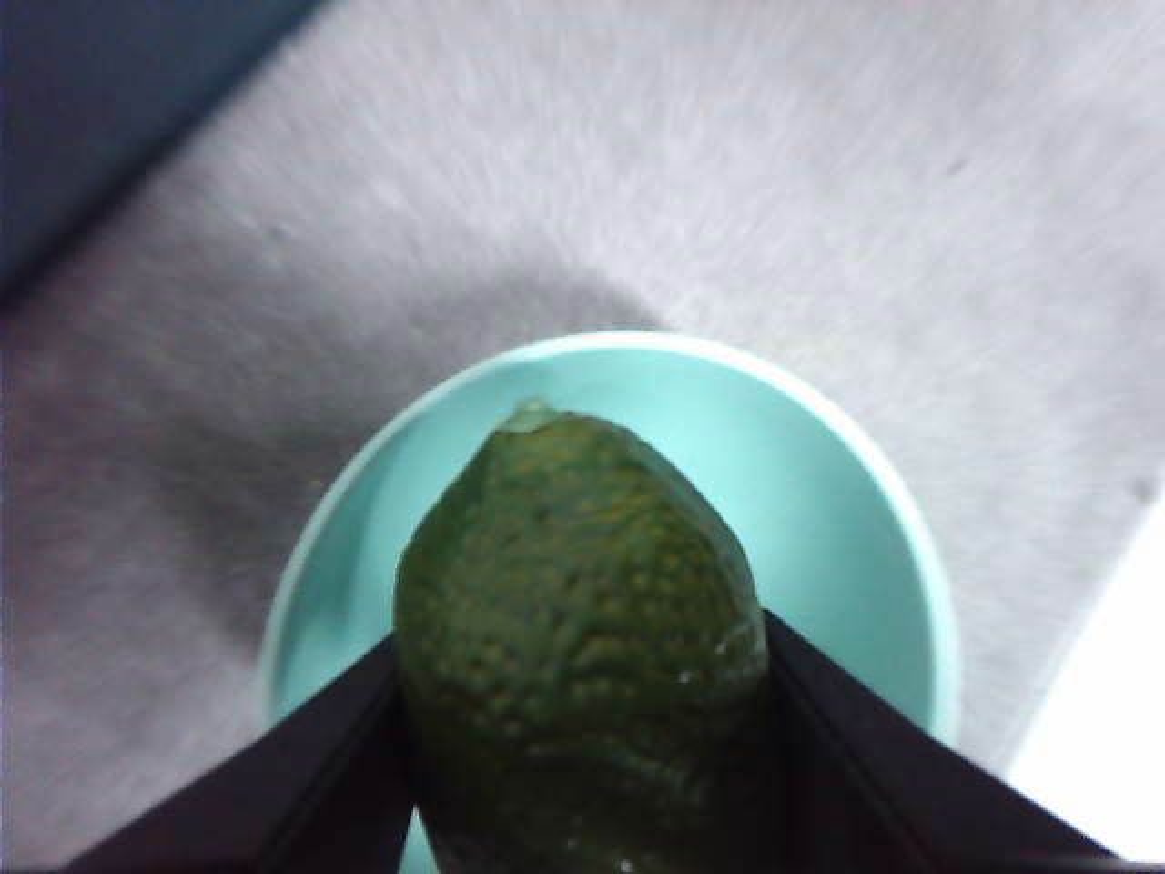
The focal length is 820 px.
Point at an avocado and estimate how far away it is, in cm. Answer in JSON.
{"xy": [579, 619], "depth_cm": 9.2}
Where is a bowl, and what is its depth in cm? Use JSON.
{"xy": [827, 523], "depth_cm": 16.7}
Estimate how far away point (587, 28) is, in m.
0.21
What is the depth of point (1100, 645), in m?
0.23
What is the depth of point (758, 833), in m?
0.10
